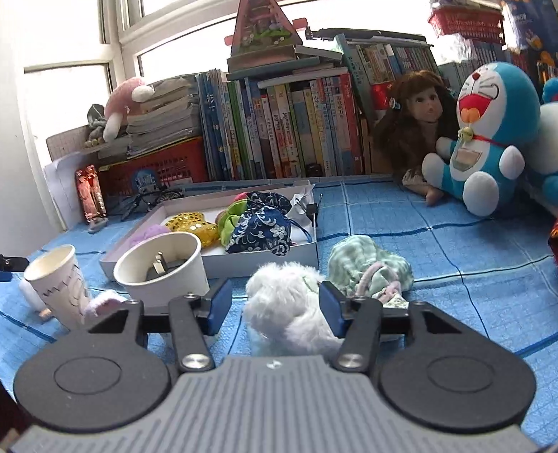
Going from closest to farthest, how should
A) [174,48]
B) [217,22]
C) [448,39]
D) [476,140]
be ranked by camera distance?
[476,140] < [448,39] < [217,22] < [174,48]

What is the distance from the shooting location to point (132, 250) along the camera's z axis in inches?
8.13

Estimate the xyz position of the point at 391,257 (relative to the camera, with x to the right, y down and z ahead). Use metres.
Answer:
(0.096, 0.027, 0.215)

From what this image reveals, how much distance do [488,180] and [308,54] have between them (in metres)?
0.44

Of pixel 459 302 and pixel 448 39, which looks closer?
pixel 459 302

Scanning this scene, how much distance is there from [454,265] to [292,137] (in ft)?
1.49

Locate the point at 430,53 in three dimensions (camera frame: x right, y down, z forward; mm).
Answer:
(356, -399, 452)

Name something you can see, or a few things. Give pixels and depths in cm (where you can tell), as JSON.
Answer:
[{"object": "doll", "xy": [417, 128], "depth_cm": 41.3}, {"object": "Doraemon plush", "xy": [485, 134], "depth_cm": 27.1}, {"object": "blue floral pouch", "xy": [263, 228], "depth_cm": 29.8}, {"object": "white box", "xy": [263, 261]}]

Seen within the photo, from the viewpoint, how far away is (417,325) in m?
0.07

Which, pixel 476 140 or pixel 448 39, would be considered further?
pixel 448 39

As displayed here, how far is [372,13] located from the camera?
0.54 meters

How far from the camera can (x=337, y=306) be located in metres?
0.09

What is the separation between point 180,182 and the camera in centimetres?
62.1

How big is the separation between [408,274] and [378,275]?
4.1 cm

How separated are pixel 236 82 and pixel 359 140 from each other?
11.93 inches

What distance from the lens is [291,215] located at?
1.092ft

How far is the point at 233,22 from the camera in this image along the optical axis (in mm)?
634

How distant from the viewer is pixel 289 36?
52.5 cm
